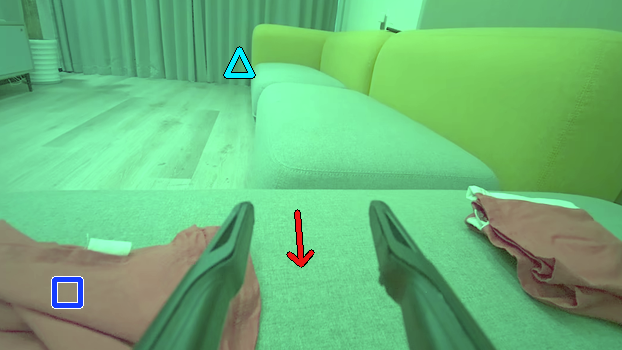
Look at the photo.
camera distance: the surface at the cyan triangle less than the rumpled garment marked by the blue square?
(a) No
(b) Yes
a
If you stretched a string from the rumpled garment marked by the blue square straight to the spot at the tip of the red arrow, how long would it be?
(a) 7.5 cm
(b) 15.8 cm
b
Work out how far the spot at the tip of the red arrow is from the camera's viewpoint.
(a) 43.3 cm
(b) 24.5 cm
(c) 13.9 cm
b
